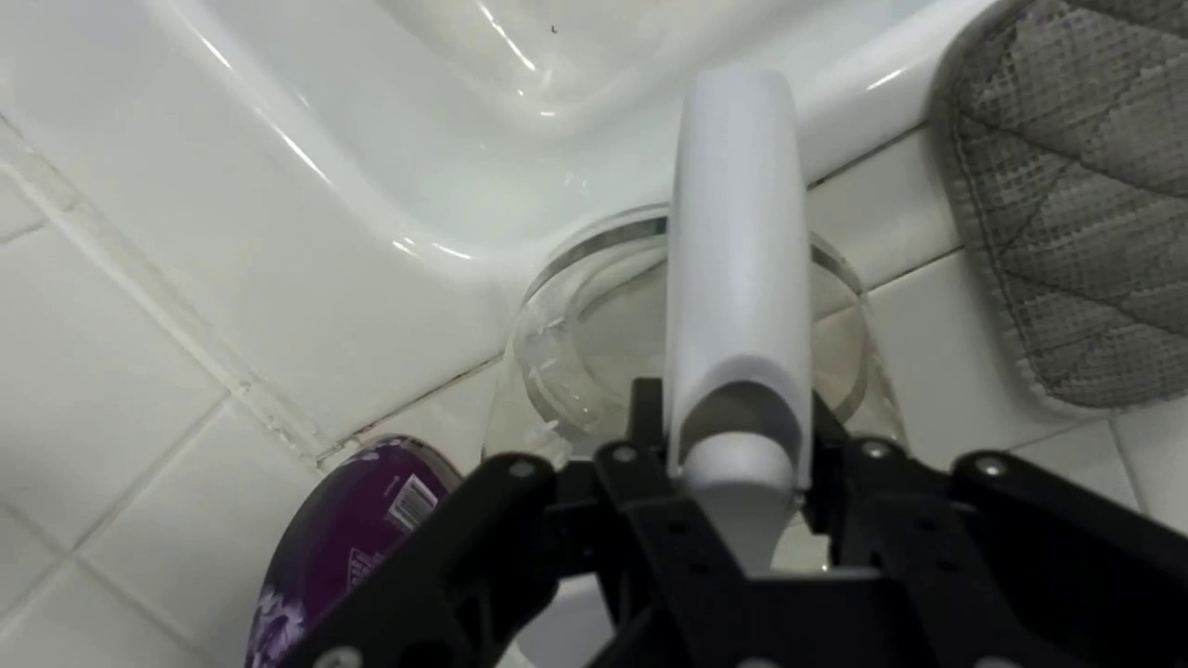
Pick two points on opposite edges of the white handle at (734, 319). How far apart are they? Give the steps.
Actual size ≈ 3.1 cm
Opposite edges: (666, 319), (811, 319)
Apparent size = 811 - 666 = 145 px
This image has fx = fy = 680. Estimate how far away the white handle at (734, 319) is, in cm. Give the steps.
Distance = focal length × actual size / apparent size = 680 × 3.1 / 145 = 14.5 cm
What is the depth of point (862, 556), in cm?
10.9
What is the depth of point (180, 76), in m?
0.28
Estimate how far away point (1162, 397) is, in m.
0.29
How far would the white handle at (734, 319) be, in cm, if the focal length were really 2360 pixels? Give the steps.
Distance = focal length × actual size / apparent size = 2360 × 3.1 / 145 = 50.5 cm
